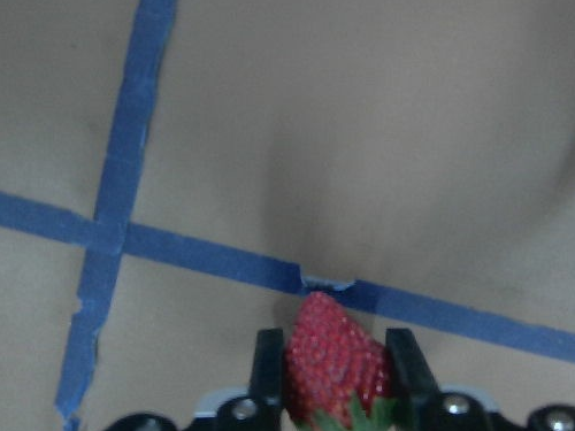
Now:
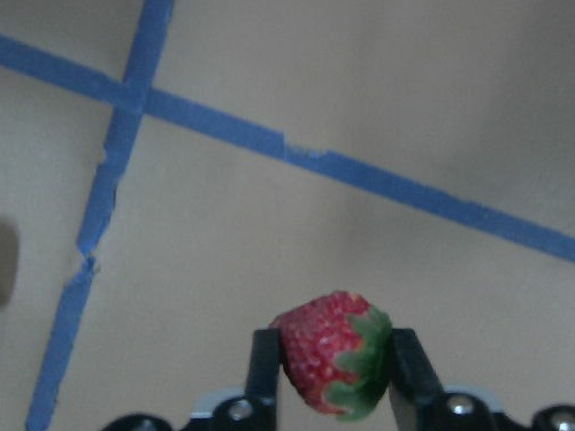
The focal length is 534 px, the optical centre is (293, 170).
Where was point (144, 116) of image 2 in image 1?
[124, 257]
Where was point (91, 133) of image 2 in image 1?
[61, 281]
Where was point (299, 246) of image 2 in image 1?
hidden
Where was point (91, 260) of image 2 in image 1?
[74, 422]
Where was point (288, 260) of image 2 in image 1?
hidden
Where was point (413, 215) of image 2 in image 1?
[467, 347]
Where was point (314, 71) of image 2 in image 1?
[333, 189]
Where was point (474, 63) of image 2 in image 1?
[537, 164]
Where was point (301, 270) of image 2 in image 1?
hidden
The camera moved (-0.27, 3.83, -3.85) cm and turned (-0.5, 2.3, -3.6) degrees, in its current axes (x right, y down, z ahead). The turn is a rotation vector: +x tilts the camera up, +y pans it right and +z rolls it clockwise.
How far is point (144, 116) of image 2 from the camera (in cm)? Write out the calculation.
Match in image 1: (124, 257)
Lens distortion: small
Without the rotation = (124, 257) rotated by (0.5, -2.3, 3.6) degrees = (95, 242)
Parallax in y = 242 − 116 = 126 px
Pixels from centre = 242 − 170 = 72 px
Depth = (focal length × move down − pixels from centre × move ahead) / parallax = (534 × 3.83 − 72 × (-3.85)) / 126 = (2045.22 − (-277.2)) / 126 = 2322.42 / 126 = 18.4 cm
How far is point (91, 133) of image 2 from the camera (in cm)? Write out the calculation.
Match in image 1: (61, 281)
Lens distortion: small
Without the rotation = (61, 281) rotated by (0.5, -2.3, 3.6) degrees = (29, 262)
Parallax in y = 262 − 133 = 129 px
Pixels from centre = 262 − 170 = 92 px
Depth = (focal length × move down − pixels from centre × move ahead) / parallax = (534 × 3.83 − 92 × (-3.85)) / 129 = (2045.22 − (-354.2)) / 129 = 2399.42 / 129 = 18.6 cm
